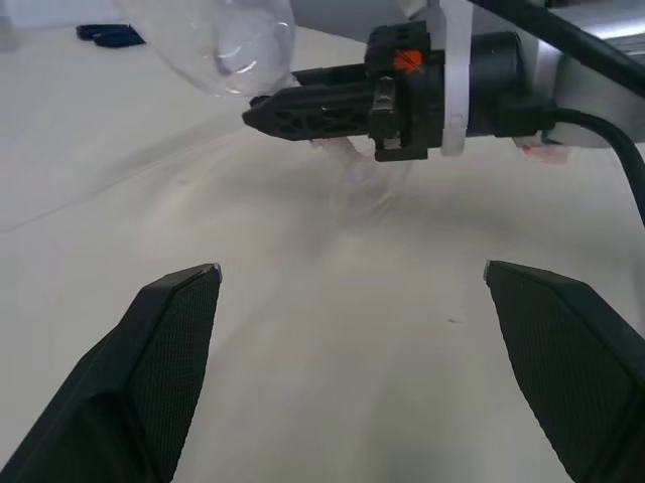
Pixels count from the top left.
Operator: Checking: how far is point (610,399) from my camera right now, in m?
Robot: 0.060
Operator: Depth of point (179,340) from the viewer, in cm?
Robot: 7.5
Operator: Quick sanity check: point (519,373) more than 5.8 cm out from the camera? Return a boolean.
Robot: True
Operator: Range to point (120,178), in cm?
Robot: 29.7
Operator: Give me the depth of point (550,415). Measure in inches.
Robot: 2.9
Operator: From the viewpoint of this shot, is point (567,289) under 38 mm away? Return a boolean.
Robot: False
